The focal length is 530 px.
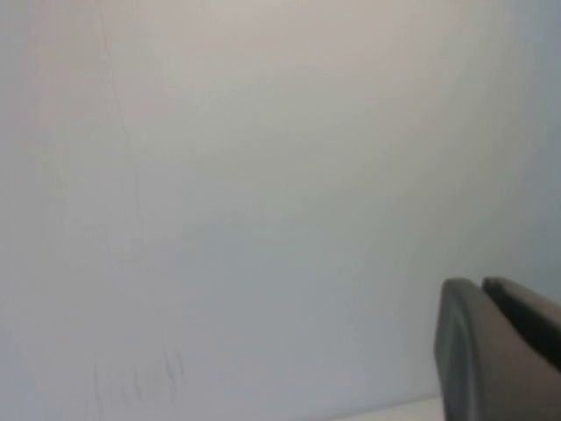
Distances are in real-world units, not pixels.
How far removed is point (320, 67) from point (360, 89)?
0.055 m

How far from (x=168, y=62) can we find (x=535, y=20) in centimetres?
43.4

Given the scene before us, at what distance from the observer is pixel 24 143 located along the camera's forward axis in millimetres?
585

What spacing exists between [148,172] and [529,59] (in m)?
0.475

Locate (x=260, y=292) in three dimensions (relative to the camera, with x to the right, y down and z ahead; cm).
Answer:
(-2.3, 8.8, 66.4)

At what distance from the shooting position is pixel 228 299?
0.661 meters

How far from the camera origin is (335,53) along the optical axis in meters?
0.610

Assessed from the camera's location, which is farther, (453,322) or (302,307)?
(302,307)

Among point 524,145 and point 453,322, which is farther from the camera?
point 524,145

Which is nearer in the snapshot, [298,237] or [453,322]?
[453,322]

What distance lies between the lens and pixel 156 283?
643 mm

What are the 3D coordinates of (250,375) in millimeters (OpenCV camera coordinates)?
(-37, 199, 690)

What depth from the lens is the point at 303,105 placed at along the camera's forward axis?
618mm

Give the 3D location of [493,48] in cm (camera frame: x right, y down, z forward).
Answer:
(25.6, -20.7, 63.9)

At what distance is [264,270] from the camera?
657 millimetres

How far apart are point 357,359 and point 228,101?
1.213 ft

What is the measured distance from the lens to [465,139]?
2.166ft

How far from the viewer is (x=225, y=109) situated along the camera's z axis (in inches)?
23.80

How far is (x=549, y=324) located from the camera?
8.5 cm

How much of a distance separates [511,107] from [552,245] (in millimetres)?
194

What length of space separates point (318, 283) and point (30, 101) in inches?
15.38
